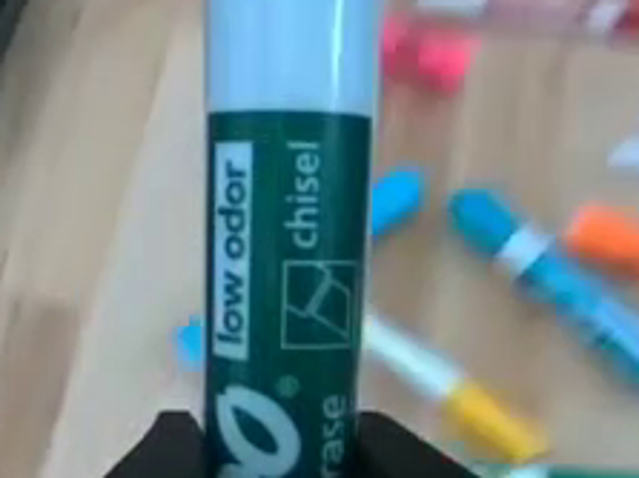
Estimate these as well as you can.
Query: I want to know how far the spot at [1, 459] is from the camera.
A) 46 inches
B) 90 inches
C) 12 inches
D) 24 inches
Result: C
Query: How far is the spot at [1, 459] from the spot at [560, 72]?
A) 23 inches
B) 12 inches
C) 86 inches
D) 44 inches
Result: B
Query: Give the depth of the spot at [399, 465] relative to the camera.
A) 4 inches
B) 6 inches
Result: A
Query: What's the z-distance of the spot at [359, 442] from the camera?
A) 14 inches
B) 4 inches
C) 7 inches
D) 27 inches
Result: B
